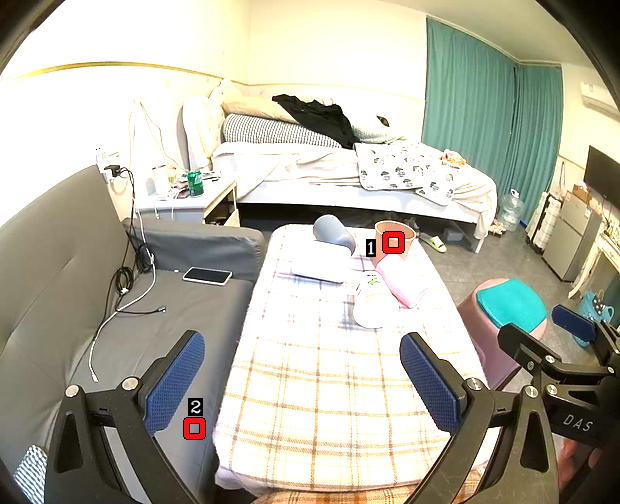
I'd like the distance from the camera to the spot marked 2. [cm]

37.8 centimetres

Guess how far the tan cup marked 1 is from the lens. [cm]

44.8 centimetres

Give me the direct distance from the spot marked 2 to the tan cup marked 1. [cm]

56.7 centimetres

